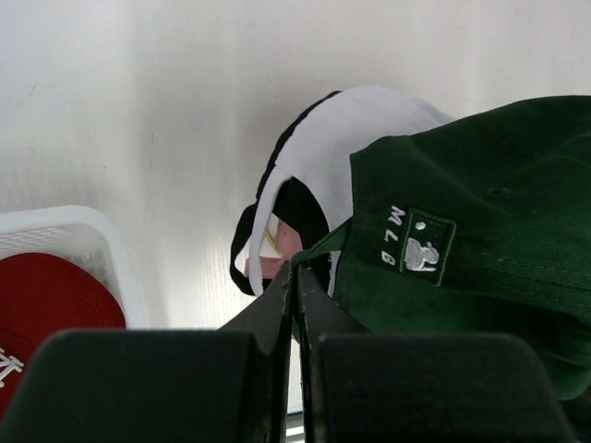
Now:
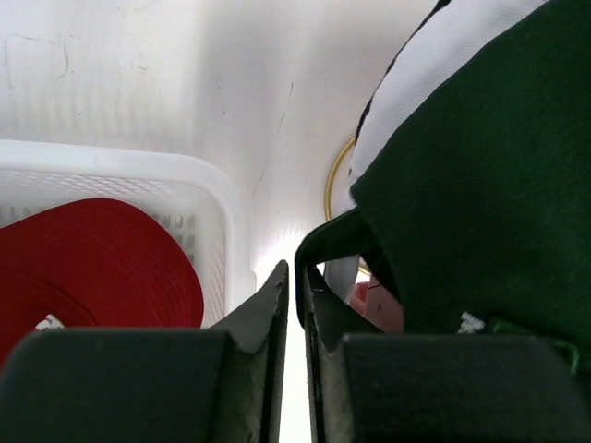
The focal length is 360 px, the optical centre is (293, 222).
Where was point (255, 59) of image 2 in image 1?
[119, 124]
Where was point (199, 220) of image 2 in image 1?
[102, 252]
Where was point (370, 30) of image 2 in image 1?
[201, 86]
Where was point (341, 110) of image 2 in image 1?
[194, 147]
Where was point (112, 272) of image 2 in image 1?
[37, 305]
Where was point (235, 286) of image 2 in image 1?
[125, 285]
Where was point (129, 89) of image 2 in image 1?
[23, 165]
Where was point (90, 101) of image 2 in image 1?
out of view
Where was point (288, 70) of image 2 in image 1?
[146, 127]
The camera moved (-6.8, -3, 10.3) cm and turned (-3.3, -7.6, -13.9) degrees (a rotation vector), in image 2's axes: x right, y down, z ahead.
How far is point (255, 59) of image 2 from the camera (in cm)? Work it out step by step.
Match in image 1: (119, 124)
Lens distortion: small
With the camera's turn undone = (119, 124) rotated by (3.3, 7.6, 13.9) degrees = (201, 74)
Shift in x = 201 − 255 = -54 px
Pixels from centre = 201 − 293 = -92 px
Depth = (focal length × move right − pixels from centre × move ahead) ÷ shift = (360 × (-6.8) − (-92) × 10.3) ÷ (-54) = (-2448 − (-947.6)) ÷ (-54) = -1500.4 ÷ (-54) = 27.8 cm
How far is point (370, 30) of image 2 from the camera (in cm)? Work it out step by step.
Match in image 1: (201, 86)
Lens distortion: small
With the camera's turn undone = (201, 86) rotated by (3.3, 7.6, 13.9) degrees = (286, 52)
Shift in x = 286 − 370 = -84 px
Pixels from centre = 286 − 293 = -7 px
Depth = (focal length × move right − pixels from centre × move ahead) ÷ shift = (360 × (-6.8) − (-7) × 10.3) ÷ (-84) = (-2448 − (-72.1)) ÷ (-84) = -2375.9 ÷ (-84) = 28.3 cm
